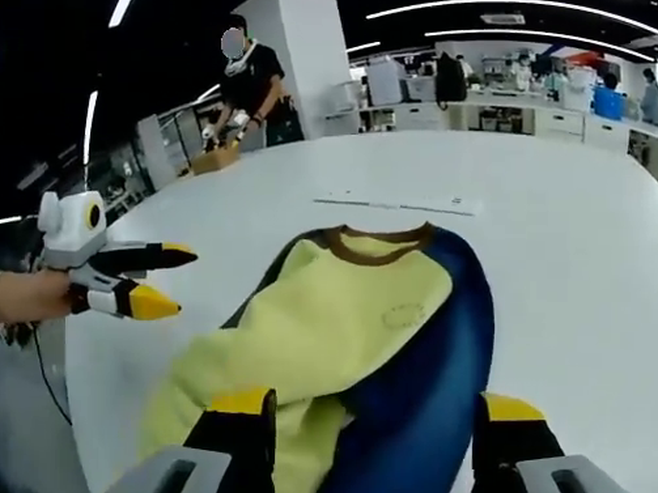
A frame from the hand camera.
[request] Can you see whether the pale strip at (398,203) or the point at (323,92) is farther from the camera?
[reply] The point at (323,92).
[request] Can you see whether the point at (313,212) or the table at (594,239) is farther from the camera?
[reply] The point at (313,212).
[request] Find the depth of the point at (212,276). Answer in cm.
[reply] 38.2 cm.
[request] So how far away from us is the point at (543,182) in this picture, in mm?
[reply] 370 mm.
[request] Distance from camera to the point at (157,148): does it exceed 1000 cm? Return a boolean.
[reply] False
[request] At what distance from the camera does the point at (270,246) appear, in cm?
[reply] 40.7 cm.
